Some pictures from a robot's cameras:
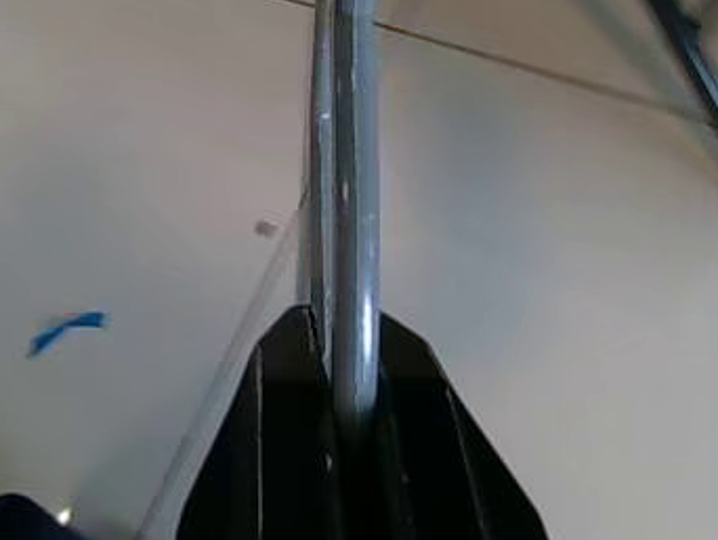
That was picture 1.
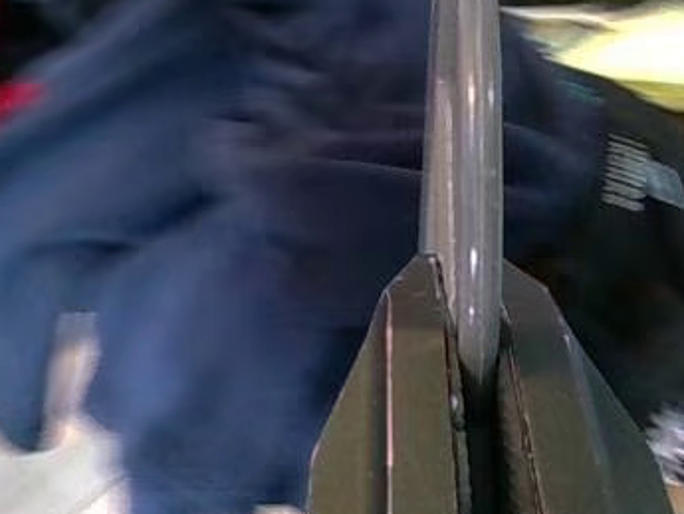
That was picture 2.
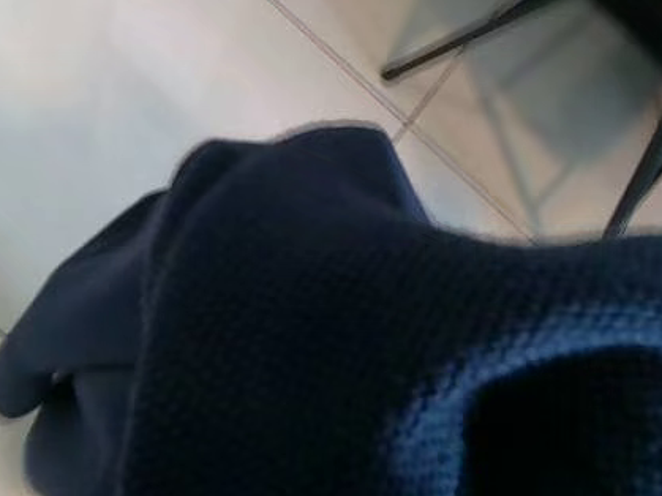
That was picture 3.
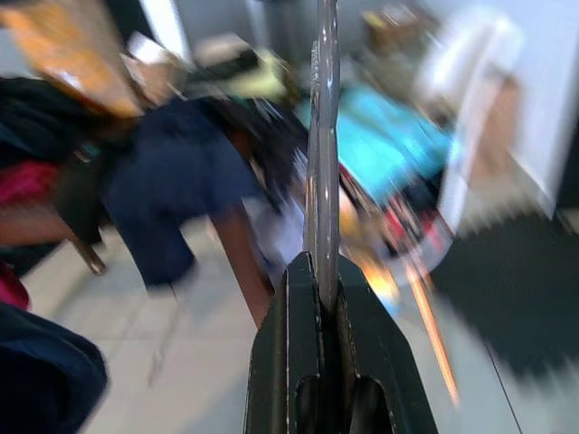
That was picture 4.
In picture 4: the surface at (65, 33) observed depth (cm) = 87.0
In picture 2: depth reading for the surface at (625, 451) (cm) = 7.3
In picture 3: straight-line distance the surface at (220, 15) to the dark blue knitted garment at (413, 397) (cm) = 101.1
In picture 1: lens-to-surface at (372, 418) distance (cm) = 8.0
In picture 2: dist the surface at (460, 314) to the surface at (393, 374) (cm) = 1.0
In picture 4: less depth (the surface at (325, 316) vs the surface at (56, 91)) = surface at (325, 316)
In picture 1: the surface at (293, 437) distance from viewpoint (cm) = 7.5
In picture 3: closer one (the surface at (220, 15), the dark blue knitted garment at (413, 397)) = dark blue knitted garment at (413, 397)
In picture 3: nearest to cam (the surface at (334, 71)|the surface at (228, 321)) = surface at (228, 321)
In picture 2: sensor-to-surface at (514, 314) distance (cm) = 8.5
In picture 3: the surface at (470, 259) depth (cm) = 6.7
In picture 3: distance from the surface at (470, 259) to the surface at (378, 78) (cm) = 104.1
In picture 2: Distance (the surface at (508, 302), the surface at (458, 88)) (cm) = 2.4
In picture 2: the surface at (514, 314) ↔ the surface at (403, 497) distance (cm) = 2.5
